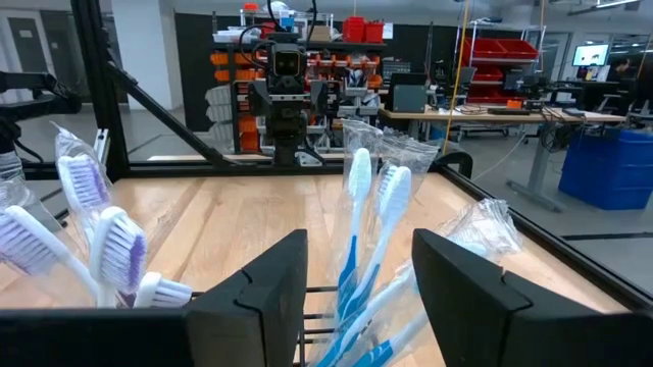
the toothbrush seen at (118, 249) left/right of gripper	Left
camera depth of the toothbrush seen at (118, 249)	0.112 metres
